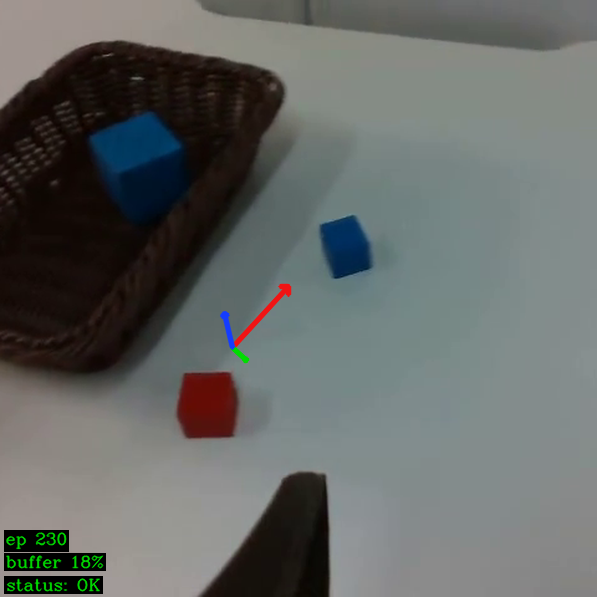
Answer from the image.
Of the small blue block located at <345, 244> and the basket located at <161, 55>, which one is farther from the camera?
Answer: The basket.
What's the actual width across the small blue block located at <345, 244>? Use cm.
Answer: Roughly 3.2 centimeters.
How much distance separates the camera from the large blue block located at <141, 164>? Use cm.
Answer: Roughly 53.0 centimeters.
